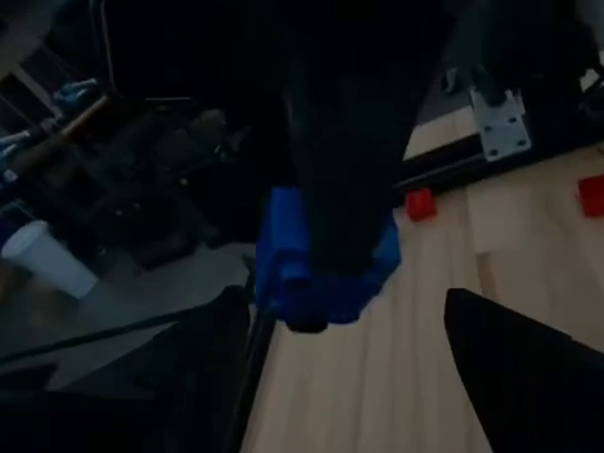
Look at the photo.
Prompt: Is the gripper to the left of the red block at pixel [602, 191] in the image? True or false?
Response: True

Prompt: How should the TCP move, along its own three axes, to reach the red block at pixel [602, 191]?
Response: Right 24.4 cm; down 3.4 cm; forward 26.9 cm

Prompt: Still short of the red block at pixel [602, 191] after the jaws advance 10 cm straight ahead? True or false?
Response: True

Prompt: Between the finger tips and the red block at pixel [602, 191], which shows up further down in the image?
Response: The finger tips

